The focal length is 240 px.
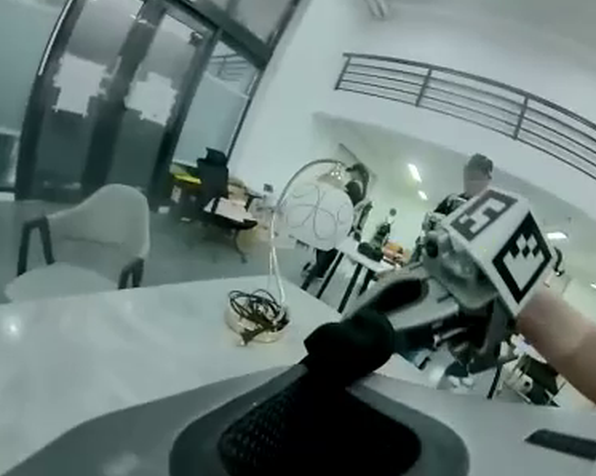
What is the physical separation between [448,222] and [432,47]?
4604mm

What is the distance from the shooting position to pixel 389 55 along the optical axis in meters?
3.403

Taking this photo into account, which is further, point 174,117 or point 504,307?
point 174,117

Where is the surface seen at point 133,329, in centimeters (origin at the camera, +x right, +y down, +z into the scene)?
(-29.9, 16.4, 37.4)

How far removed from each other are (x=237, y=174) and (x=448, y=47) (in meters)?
3.898

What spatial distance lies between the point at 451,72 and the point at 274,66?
2648 mm

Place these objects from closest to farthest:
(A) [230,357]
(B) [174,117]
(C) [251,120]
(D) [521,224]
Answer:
(D) [521,224] < (A) [230,357] < (B) [174,117] < (C) [251,120]

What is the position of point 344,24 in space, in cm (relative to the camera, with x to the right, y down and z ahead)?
(78.0, -376.8, 343.2)

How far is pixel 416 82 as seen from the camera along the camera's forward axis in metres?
3.185

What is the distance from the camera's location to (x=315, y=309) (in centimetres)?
74.4

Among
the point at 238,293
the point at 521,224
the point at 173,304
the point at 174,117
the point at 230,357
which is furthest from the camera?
the point at 174,117

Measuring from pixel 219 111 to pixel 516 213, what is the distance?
12.006 ft

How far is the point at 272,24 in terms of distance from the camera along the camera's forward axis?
115.23 inches

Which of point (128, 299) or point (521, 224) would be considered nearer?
point (521, 224)

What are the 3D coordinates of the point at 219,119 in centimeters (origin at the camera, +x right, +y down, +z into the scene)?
(-110.7, -168.6, 316.1)

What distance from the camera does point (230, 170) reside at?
3512 mm

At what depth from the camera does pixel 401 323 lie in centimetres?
17.5

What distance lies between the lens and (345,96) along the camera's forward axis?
12.430 feet

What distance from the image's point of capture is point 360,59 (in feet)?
12.184

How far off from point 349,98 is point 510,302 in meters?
4.423

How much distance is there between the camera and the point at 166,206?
3.096m

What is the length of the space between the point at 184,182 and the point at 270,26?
2.625m

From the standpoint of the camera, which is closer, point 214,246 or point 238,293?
point 238,293
